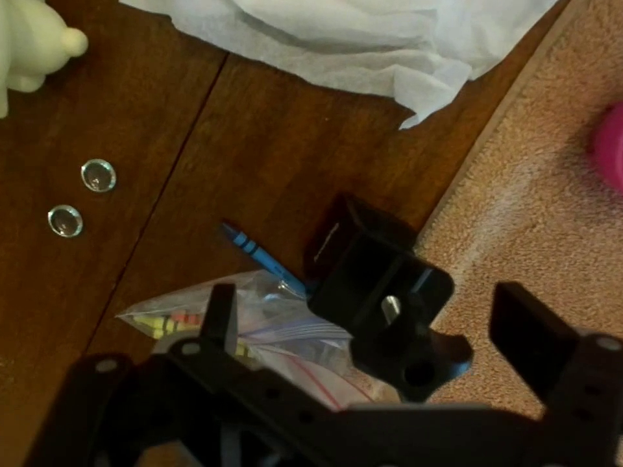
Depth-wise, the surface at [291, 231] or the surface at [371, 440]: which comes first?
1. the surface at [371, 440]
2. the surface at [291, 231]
1

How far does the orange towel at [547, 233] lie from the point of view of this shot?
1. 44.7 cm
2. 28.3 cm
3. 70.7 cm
2

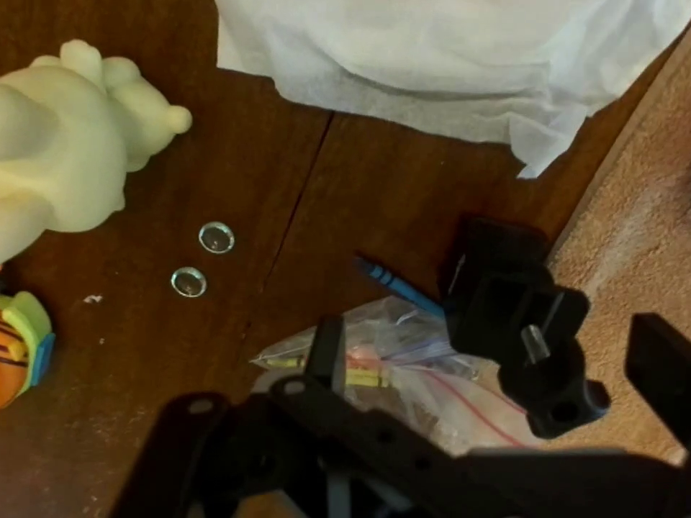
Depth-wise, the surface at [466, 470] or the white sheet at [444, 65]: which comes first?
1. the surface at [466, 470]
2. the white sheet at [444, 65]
1

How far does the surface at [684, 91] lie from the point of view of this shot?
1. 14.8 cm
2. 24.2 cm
2

